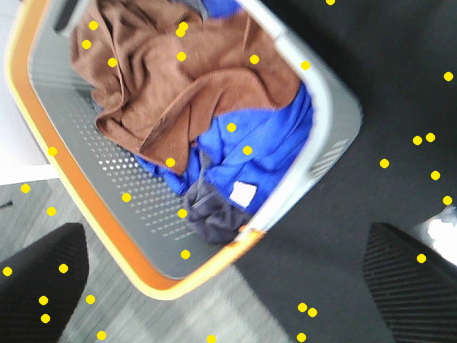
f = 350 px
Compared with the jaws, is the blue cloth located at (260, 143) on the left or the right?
Should be right.
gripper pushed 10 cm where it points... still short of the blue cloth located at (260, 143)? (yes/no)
Yes.
